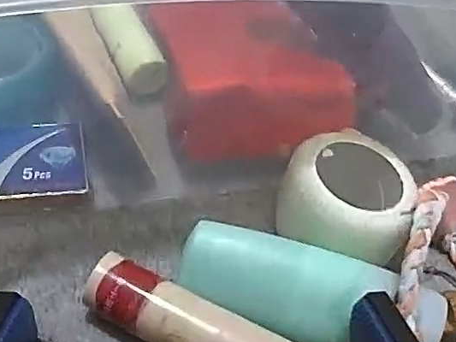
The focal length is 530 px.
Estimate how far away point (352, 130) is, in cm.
15.0
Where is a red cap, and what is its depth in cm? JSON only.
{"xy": [126, 291], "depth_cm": 11.7}
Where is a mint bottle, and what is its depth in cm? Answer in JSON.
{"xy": [272, 285], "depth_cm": 12.2}
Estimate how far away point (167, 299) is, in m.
0.116
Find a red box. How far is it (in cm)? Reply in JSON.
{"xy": [246, 75], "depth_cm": 12.1}
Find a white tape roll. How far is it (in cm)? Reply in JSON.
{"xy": [345, 195], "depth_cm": 13.4}
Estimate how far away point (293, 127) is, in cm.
14.3
